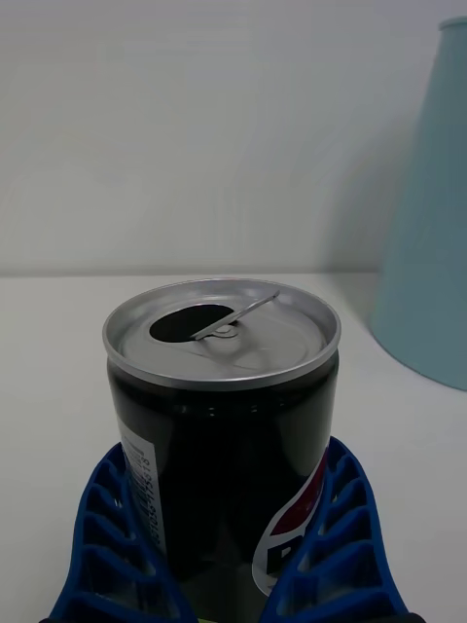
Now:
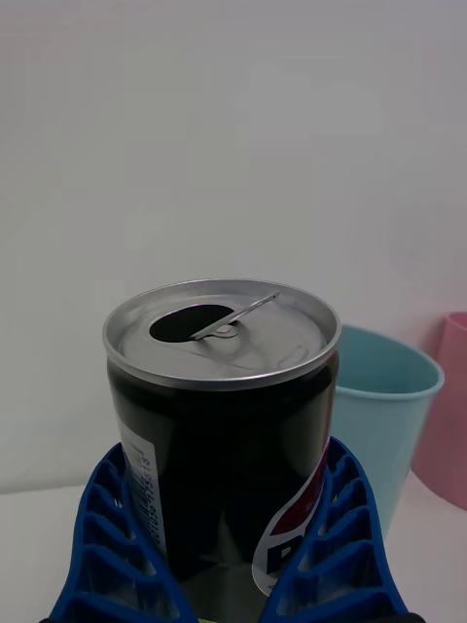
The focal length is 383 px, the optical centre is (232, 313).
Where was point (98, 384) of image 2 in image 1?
[220, 145]
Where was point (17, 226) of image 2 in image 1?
out of view
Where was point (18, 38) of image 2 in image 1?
out of view
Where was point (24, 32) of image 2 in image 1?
out of view
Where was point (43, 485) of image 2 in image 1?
[163, 268]
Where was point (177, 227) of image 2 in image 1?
out of view
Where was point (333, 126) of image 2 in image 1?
out of view
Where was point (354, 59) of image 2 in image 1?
out of view
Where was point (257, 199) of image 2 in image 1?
out of view
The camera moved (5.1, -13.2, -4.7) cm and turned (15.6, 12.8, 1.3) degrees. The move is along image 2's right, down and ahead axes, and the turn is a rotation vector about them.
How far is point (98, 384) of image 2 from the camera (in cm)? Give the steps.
Same point in image 1: (220, 145)
Lens distortion: small
With the camera's turn undone = (220, 145) rotated by (-15.6, -12.8, -1.3) degrees = (134, 257)
Shift in y = 257 - 384 = -127 px
Pixels from centre = 257 - 313 = -56 px
Depth = (focal length * move down - pixels from centre * move ahead) / shift = (383 * (-13.2) - (-56) * (-4.7)) / (-127) = (-5055.6 - 263.2) / (-127) = -5318.8 / (-127) = 41.9 cm
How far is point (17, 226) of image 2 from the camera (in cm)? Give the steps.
Same point in image 1: out of view, so can't triangulate
Depth by eye ~ 35.1 cm
